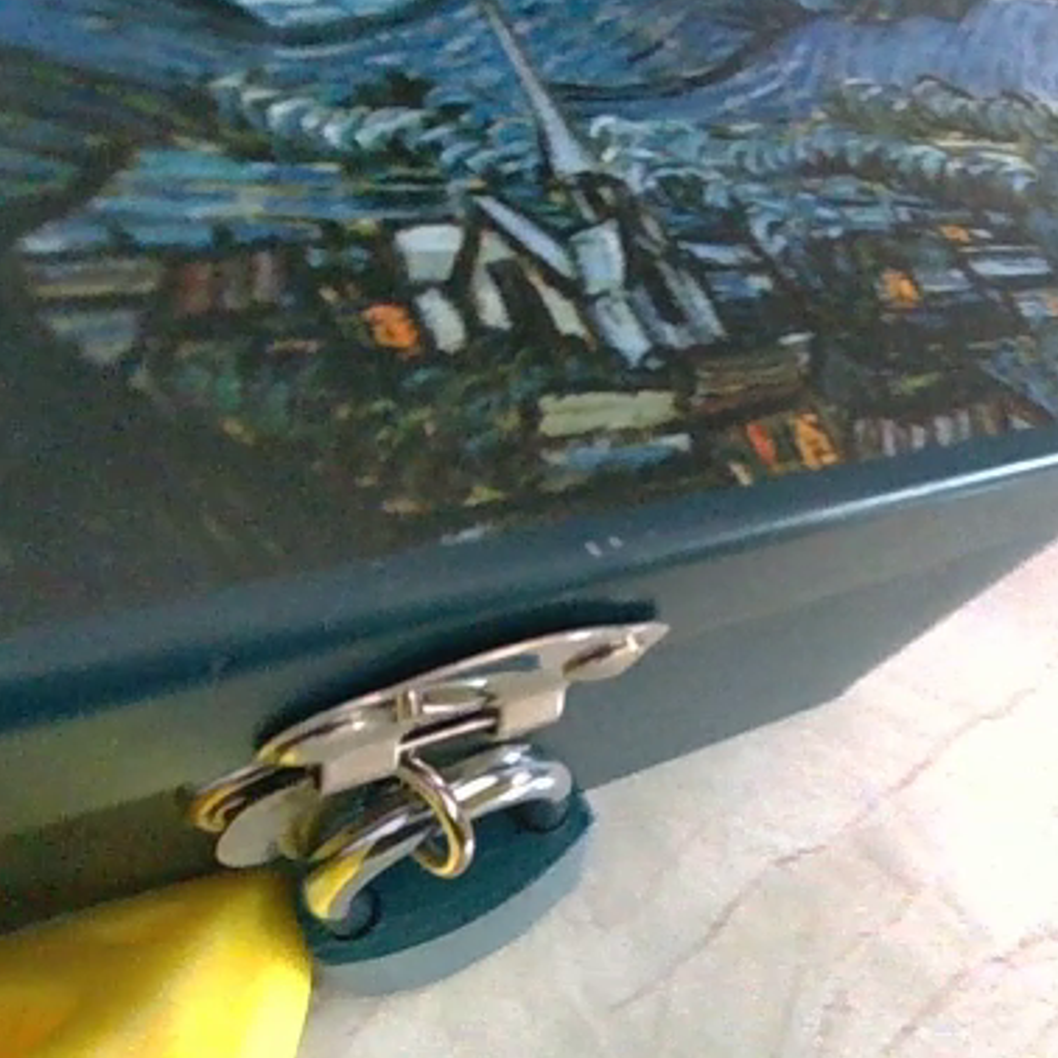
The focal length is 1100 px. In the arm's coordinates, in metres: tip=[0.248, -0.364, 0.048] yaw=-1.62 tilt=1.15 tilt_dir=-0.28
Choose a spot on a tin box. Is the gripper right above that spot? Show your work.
Tin box: pixel (645, 258)
Going straight down, the gripper lands at: (568, 1002)
Offset right in the picture ~ -0.023 m (measured parallel to the ground, though from here the point appears right of the landing spot)
Offset up in the picture ~ 0.031 m
Picture right, in the arm's axes = (cos(yaw), sin(yaw)) = (cos(-1.62), sin(-1.62)) = (-0.049, -0.999)
Picture up, in the arm's axes = (-sin(yaw), cos(yaw)) = (0.999, -0.049)
Move = offset right * picture right + offset up * picture up = -0.023 * (-0.049, -0.999) + 0.031 * (0.999, -0.049) = (0.032, 0.021) m
Goal = tip + move = (0.248, -0.364) + (0.032, 0.021) = (0.280, -0.343) m
Length of the move = sqrt(0.032**2 + 0.021**2) = 0.038 m
Lined up (within 0.02 m)? 0.038 >= 0.02, so no
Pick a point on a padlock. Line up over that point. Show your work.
Padlock: pixel (426, 821)
Going straight down, the gripper lands at: (568, 1002)
Offset right in the picture ~ -0.024 m
Offset up in the picture ~ 0.005 m
Picture right, in the arm's axes = (cos(yaw), sin(yaw)) = (cos(-1.62), sin(-1.62)) = (-0.049, -0.999)
Picture up, in the arm's axes = (-sin(yaw), cos(yaw)) = (0.999, -0.049)
Move = offset right * picture right + offset up * picture up = -0.024 * (-0.049, -0.999) + 0.005 * (0.999, -0.049) = (0.006, 0.024) m
Goal = tip + move = (0.248, -0.364) + (0.006, 0.024) = (0.254, -0.340) m
Length of the move = sqrt(0.006**2 + 0.024**2) = 0.025 m
Lined up to begin with (within 0.02 m)? 0.025 >= 0.02, so no
